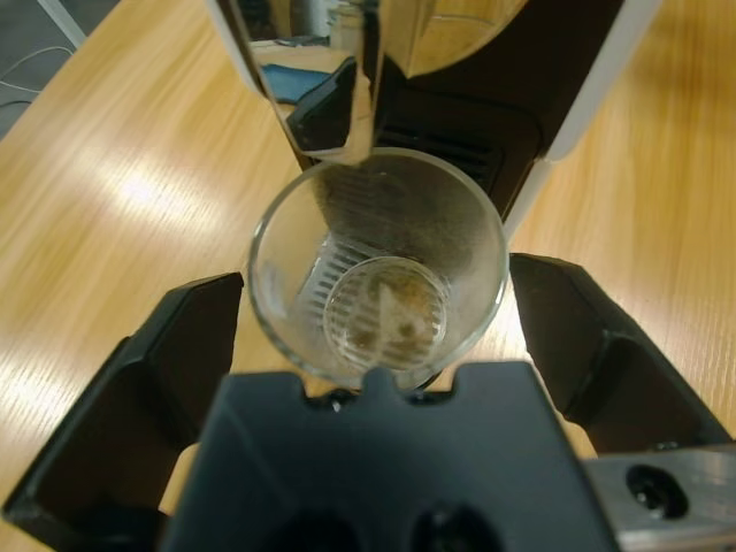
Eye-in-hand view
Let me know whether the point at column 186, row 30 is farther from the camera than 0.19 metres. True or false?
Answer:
true
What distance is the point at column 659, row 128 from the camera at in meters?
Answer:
0.226 metres
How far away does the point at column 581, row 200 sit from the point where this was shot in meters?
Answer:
0.214 metres
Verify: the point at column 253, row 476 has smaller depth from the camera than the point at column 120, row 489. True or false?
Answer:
true
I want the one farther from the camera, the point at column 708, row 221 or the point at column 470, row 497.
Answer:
the point at column 708, row 221
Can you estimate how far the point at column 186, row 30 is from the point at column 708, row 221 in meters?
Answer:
0.430 metres
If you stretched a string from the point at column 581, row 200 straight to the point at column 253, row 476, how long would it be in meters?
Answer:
0.239 metres
